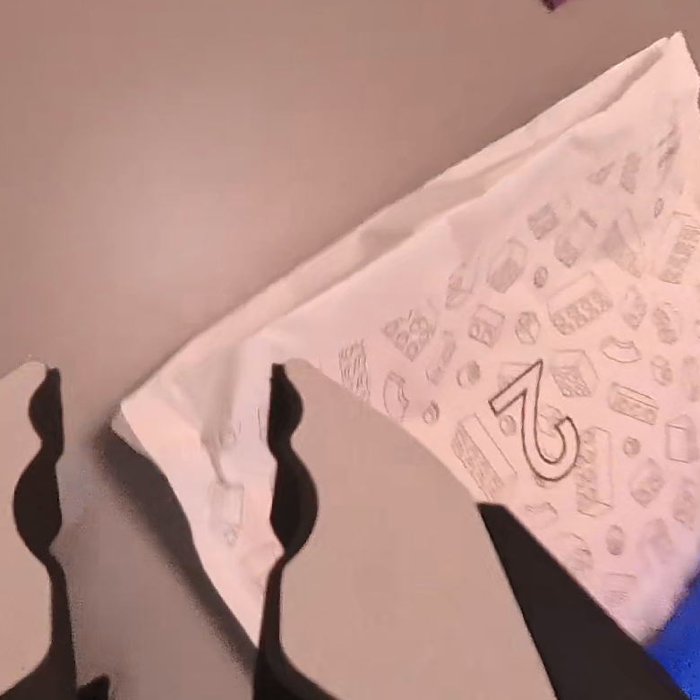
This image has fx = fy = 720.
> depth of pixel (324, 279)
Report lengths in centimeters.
The camera is 23 cm from pixel (324, 279).
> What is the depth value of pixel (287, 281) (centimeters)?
22 cm.
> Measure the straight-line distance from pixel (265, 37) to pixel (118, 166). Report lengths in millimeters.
Just about 72 mm.
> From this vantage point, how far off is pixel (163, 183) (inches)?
8 in from the camera.
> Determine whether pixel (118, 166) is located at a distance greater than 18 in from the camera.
no
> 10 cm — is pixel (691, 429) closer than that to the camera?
no
